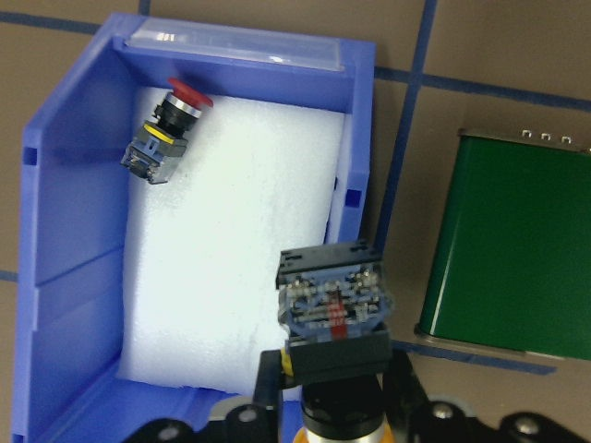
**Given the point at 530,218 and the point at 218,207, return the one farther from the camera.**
It would be the point at 218,207.

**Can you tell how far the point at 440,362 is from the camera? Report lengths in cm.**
About 41.5 centimetres.

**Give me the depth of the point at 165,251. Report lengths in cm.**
I'd say 37.0 centimetres.

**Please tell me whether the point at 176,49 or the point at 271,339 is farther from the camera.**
It would be the point at 271,339.

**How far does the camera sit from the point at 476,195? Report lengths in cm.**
31.3 centimetres.

